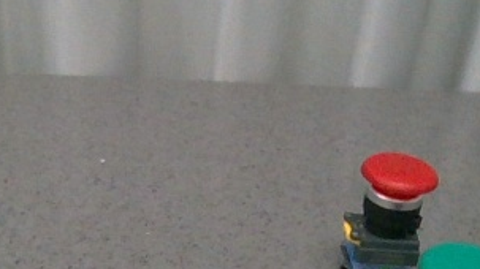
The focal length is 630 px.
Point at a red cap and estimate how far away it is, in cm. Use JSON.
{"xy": [398, 176], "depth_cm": 32.1}
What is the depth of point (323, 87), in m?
0.666
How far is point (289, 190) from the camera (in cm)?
46.2
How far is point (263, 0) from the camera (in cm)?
62.2
